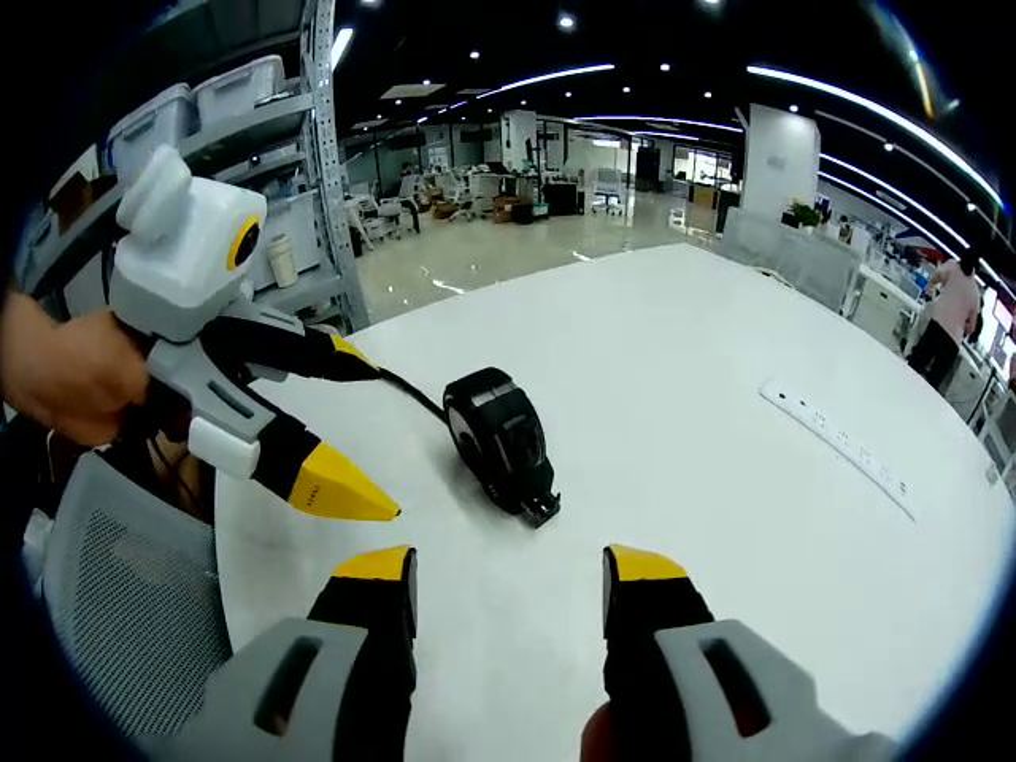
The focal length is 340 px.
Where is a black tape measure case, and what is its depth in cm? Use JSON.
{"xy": [492, 416], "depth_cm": 20.7}
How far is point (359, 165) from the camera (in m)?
4.555
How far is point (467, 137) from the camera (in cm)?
499.8
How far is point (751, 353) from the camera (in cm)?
39.7
